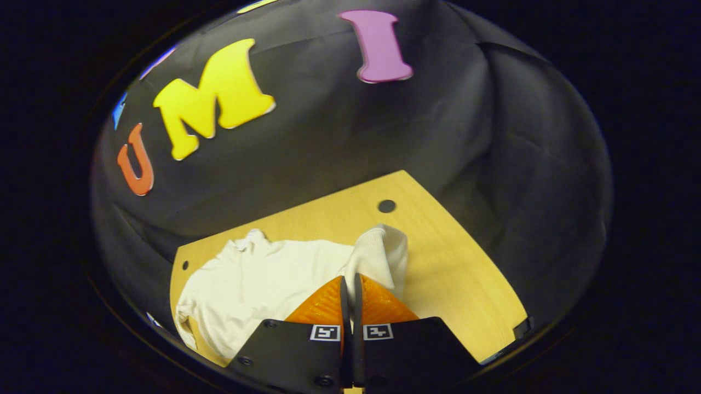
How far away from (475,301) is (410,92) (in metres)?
0.60

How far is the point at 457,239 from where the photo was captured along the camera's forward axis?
1.163 feet

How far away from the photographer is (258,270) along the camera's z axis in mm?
390

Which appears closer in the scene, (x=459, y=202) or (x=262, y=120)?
(x=262, y=120)

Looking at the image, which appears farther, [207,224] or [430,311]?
[207,224]

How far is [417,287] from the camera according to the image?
11.64 inches

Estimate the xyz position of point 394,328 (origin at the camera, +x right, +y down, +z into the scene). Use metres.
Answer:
(0.020, 0.069, 0.061)

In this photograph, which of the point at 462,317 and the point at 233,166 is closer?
the point at 462,317

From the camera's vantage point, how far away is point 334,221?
0.49 meters

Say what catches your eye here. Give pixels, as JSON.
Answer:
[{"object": "sleeve", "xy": [378, 257]}]

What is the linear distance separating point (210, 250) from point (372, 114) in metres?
0.78

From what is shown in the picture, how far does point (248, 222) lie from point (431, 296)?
62.8 centimetres

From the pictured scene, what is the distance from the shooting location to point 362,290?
0.11 m

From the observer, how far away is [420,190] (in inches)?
20.56

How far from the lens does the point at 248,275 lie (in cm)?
37.8

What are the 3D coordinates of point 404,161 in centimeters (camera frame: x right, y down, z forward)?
(18.1, -15.5, 56.2)

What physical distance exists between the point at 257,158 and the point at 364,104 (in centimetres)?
32.9

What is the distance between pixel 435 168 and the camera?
2.002 feet
